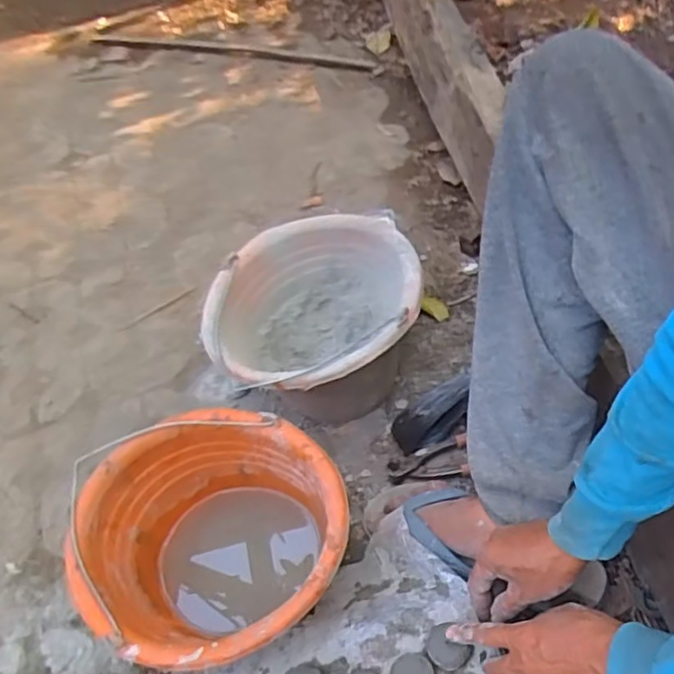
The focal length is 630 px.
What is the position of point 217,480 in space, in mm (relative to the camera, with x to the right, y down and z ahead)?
(-128, 163, 710)

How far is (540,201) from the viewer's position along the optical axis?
1.697ft

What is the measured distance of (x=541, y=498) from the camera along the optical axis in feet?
1.812

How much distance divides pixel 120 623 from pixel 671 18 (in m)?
1.419

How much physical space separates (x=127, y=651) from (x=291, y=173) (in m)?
0.870

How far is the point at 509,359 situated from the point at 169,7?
4.751 feet

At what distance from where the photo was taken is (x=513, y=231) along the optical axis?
1.752 ft

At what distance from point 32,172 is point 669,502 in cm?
126.7

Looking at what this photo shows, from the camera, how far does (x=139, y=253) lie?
1.152m

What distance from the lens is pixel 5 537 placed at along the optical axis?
82.1 cm

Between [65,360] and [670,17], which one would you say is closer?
[65,360]

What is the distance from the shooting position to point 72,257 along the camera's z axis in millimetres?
1164

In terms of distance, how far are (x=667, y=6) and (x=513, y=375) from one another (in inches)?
43.64

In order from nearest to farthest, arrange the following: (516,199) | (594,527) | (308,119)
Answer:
(594,527)
(516,199)
(308,119)

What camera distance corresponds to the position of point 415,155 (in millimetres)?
1175

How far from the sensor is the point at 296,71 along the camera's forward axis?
4.631 ft

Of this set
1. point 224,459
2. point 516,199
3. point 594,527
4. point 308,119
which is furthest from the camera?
point 308,119

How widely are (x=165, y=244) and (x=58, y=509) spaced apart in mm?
491

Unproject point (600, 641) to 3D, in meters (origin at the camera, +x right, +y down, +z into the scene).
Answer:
(0.194, 0.223, 0.405)

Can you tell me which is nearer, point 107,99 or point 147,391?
point 147,391

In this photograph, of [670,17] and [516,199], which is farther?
[670,17]

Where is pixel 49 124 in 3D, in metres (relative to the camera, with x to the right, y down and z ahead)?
(-0.534, -0.382, 1.447)

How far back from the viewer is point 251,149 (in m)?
1.290
